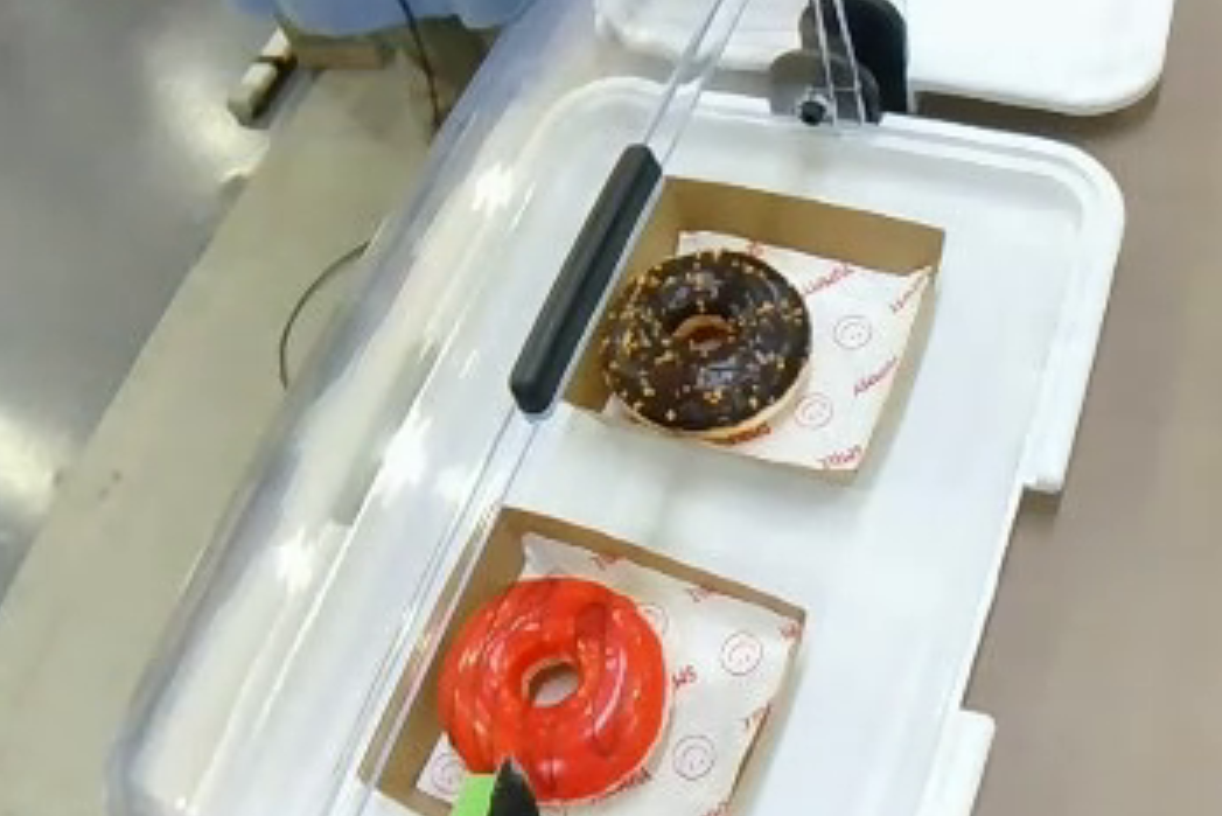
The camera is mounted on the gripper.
(1) Does the red donut at (575,744) span less than 6.8 in in width?
[1] Yes [2] No
Solution: 1
(2) vertically in the picture, does the chocolate donut at (709,341) go down or up to reach the red donut at (575,744)?
[1] down [2] up
Solution: 1
